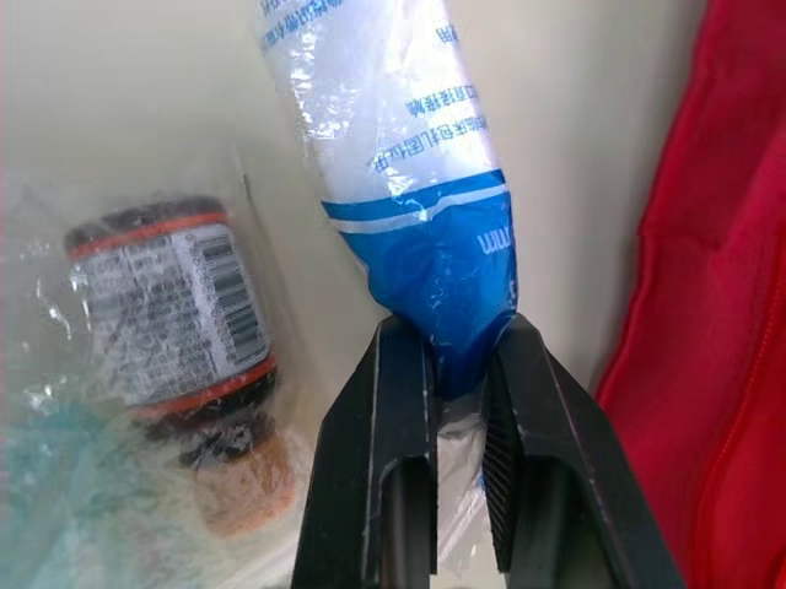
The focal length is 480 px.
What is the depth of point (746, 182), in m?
0.097
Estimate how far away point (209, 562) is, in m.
0.093
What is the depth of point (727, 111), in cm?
9.9
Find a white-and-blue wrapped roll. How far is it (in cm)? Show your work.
Pixel: (405, 146)
Endpoints: (324, 212), (491, 146)
Size in pixels = √((491 - 324)² + (212 - 146)²) = 180 px
Real size ≈ 3.0 cm
Depth = focal length × real size / size in pixels = 480 × 3.0 / 180 = 8.0 cm
